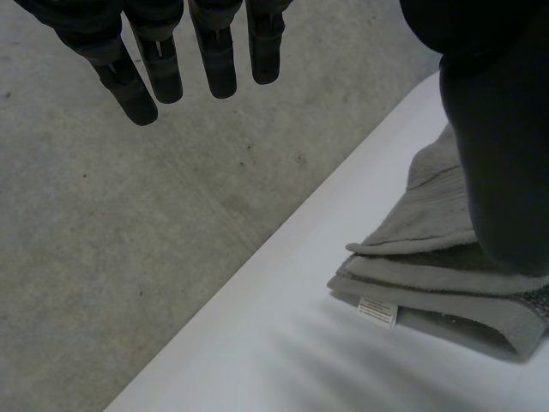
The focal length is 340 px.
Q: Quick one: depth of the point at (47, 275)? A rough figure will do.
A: 55 cm
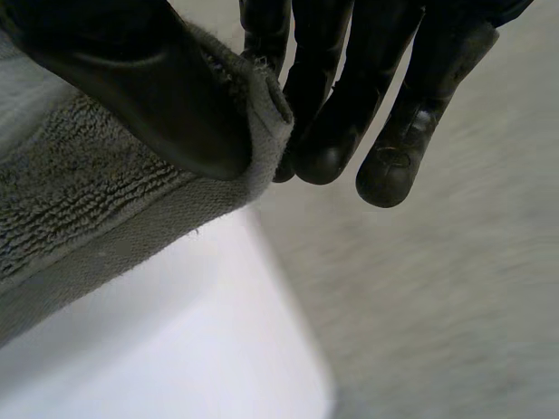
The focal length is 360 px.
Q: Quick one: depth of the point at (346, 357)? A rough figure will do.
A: 62 cm
